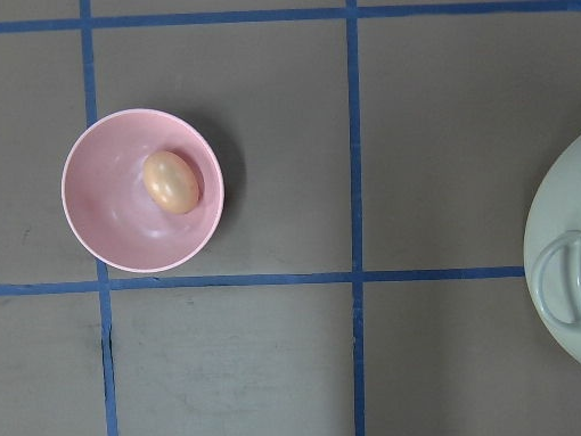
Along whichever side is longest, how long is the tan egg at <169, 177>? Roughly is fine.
Roughly 6 cm.
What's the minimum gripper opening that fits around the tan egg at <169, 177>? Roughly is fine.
Roughly 4 cm.
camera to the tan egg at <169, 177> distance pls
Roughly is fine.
Roughly 45 cm.
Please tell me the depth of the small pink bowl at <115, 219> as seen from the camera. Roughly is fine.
Roughly 48 cm.
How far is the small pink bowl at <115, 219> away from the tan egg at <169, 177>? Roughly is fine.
Roughly 7 cm.
